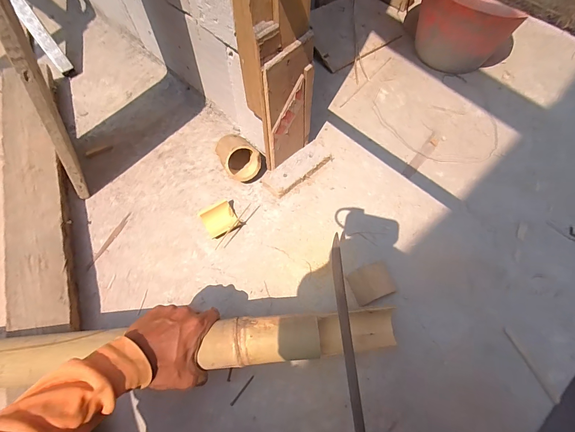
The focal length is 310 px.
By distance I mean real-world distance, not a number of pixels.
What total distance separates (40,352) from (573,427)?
0.765 meters

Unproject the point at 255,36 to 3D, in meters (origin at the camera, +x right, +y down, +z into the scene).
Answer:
(-0.040, -0.225, 0.384)

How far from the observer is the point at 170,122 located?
28.00 inches

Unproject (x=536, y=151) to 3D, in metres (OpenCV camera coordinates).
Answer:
(0.562, -0.146, 0.690)

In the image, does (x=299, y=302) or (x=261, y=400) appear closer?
(x=261, y=400)

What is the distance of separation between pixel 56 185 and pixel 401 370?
2.303ft

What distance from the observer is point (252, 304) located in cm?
54.7

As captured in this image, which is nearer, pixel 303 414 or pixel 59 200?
pixel 303 414

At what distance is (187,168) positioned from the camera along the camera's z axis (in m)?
0.668

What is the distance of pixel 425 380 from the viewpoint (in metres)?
0.487

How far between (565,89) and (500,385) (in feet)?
2.498

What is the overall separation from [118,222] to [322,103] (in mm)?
531

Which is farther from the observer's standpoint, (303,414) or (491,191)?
(491,191)

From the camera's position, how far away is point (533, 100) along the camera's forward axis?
30.20 inches

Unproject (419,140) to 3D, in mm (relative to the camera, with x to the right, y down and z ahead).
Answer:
(303, -174, 703)

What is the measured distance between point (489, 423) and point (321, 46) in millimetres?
855

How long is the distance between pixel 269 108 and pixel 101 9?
71.6 centimetres

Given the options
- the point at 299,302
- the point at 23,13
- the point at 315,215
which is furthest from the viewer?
the point at 23,13

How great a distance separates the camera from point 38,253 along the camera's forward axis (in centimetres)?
52.2

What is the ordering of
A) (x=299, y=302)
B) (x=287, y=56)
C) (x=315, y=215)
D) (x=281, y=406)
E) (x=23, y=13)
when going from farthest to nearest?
(x=23, y=13) > (x=315, y=215) > (x=299, y=302) > (x=281, y=406) > (x=287, y=56)

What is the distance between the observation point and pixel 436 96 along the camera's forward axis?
2.526 ft

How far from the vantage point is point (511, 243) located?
1.938ft

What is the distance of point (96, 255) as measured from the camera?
1.908 feet
